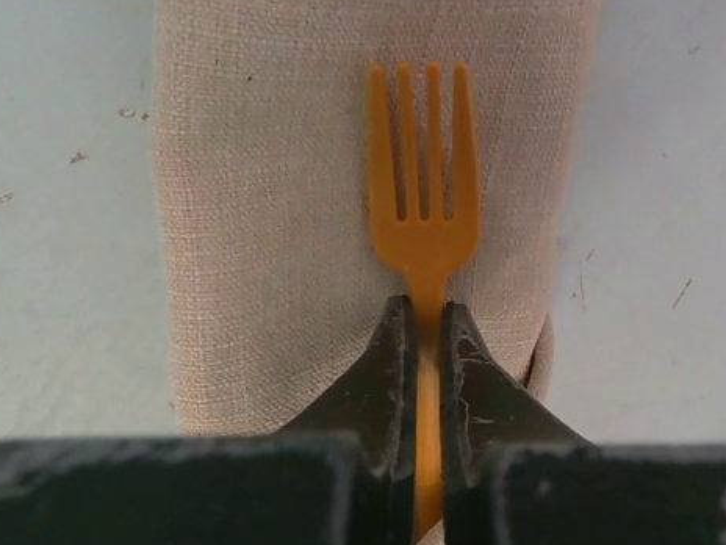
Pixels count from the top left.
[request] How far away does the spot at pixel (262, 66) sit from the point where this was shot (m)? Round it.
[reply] 0.13 m
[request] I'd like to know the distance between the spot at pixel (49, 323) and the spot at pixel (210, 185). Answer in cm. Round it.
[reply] 4 cm
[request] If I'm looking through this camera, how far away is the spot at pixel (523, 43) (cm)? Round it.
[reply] 14 cm
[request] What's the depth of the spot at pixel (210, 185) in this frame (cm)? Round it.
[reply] 13 cm
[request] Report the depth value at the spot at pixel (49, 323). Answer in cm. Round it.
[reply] 14 cm
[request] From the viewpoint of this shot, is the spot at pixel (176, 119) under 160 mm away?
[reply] yes
